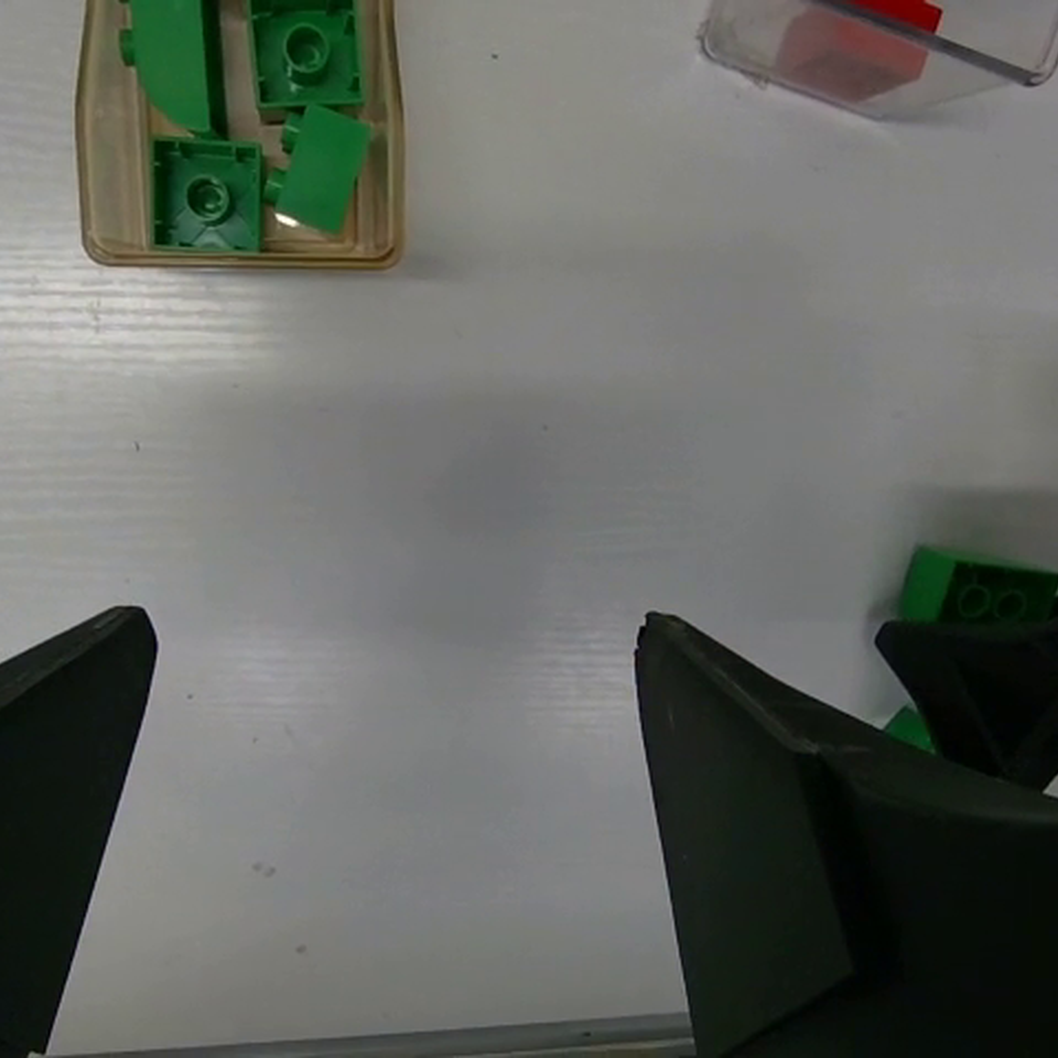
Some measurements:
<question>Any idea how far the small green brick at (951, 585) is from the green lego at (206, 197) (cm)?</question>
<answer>29.3 centimeters or so.</answer>
